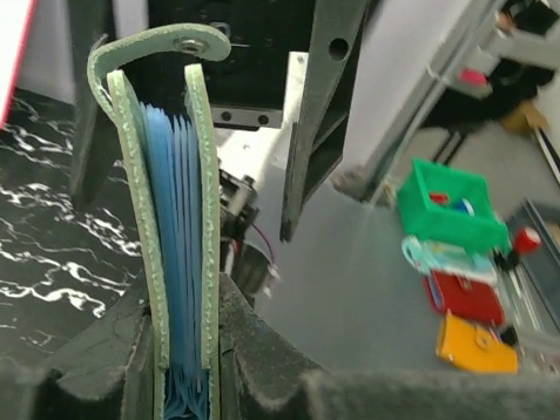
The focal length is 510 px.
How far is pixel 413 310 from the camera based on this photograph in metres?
0.79

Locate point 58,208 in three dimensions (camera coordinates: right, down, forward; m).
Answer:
(-0.304, -0.002, 0.657)

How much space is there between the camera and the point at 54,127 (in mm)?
770

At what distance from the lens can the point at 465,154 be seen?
9.309ft

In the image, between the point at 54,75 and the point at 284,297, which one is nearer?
the point at 284,297

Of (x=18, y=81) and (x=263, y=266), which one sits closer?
(x=263, y=266)

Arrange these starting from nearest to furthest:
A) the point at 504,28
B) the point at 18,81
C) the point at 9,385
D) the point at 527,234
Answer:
the point at 9,385, the point at 504,28, the point at 18,81, the point at 527,234

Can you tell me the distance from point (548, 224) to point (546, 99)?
1.12 metres

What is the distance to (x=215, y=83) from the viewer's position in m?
0.26

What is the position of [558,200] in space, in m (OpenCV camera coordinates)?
(1.391, -0.051, 2.828)

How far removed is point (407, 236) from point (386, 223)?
40 mm

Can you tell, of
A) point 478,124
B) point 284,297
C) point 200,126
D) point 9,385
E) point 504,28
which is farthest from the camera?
point 478,124

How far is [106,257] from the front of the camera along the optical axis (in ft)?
2.07

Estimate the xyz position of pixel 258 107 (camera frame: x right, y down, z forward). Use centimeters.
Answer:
(-1.2, -5.4, 27.1)

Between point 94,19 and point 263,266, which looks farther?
point 263,266

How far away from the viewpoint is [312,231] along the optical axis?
2.711 feet

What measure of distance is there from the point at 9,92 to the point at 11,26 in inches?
3.63

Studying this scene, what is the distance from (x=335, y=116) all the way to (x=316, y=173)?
0.091 ft

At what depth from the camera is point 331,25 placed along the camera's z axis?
0.22 metres

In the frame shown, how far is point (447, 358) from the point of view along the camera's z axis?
2.374ft

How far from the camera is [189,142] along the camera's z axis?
10.0cm

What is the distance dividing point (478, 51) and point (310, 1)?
24.10 inches

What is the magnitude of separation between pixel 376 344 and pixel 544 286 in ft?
5.91
